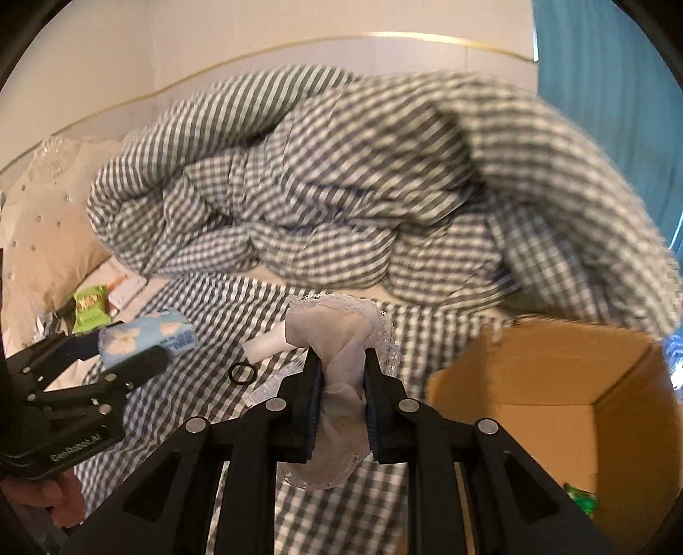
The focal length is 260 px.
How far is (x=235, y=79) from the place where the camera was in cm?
34.0

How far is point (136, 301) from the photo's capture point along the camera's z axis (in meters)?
0.470

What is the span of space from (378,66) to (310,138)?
2.967 ft

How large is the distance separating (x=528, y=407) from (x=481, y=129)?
0.331 m

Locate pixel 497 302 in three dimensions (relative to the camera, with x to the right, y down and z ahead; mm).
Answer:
(238, 24, 354)

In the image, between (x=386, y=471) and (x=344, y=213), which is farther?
(x=344, y=213)

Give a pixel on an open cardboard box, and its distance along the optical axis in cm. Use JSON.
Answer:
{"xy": [555, 384], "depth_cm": 21.2}

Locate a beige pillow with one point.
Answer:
(39, 231)

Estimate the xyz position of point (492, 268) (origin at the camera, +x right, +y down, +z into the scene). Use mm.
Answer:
(212, -25, 327)

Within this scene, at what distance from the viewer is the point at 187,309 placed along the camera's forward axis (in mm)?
442

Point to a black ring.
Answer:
(242, 374)

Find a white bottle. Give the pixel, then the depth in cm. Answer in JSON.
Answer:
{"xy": [267, 344], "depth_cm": 33.9}

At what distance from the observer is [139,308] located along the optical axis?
0.452 metres

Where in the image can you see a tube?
[273, 387]

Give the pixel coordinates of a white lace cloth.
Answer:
[337, 342]

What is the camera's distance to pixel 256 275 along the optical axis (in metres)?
0.511

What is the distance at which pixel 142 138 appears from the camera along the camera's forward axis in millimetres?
311

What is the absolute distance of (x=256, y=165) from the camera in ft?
1.377

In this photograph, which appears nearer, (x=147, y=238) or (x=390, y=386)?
(x=390, y=386)

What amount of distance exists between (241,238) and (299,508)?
439 millimetres

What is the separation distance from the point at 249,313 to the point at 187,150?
0.312m

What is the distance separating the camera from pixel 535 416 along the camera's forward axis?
0.234m
